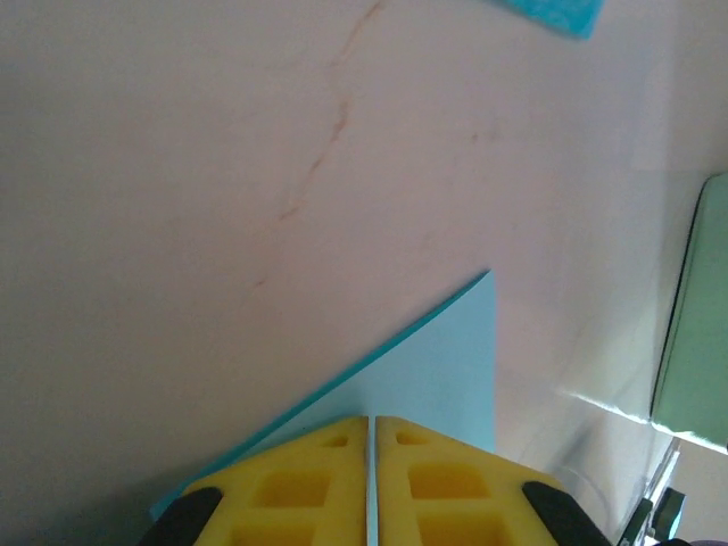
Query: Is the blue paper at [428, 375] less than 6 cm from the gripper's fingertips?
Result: yes
